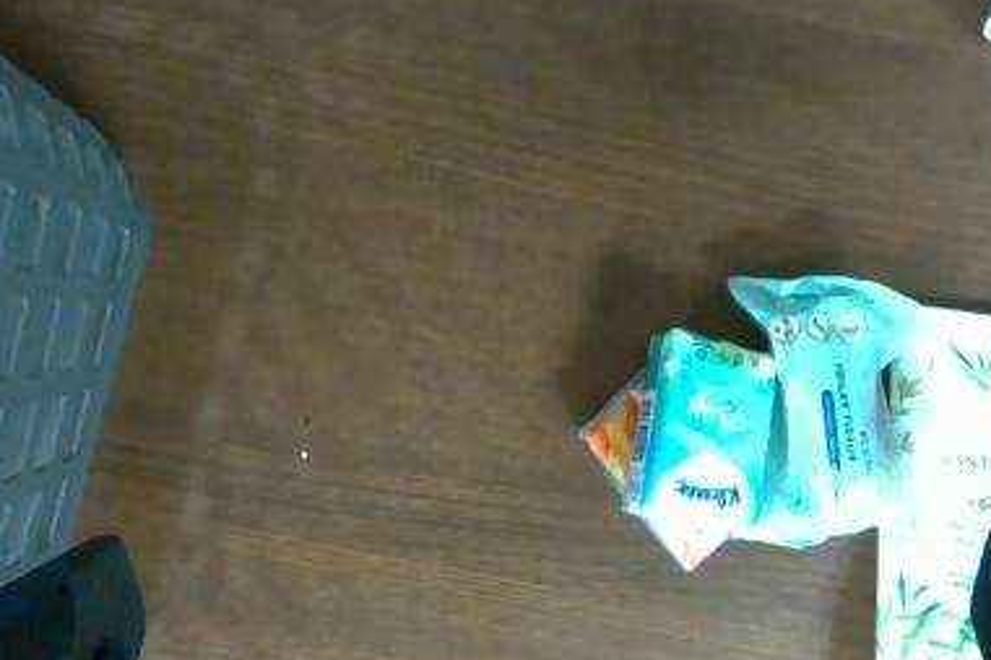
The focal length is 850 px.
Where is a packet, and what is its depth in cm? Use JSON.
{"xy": [836, 320], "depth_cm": 35.5}
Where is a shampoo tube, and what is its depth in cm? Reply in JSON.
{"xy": [974, 367], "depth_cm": 37.1}
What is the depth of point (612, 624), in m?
0.380
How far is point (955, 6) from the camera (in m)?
0.408
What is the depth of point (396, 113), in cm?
39.8
